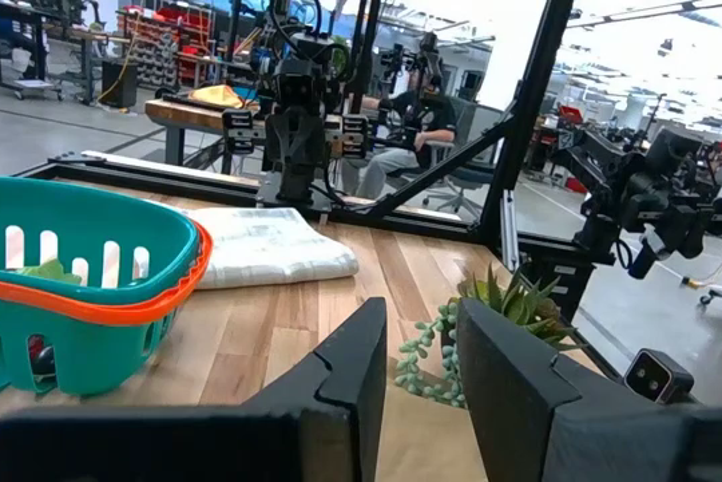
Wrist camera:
Relative to the end effector, the basket at [102, 326] falls on the left.
Only counting the approach direction, the basket at [102, 326] is forward of the fingertip plane by 13.6 centimetres.
For the fingertips to be even with the white cloth at [272, 252], the arm must advance 39.8 centimetres.
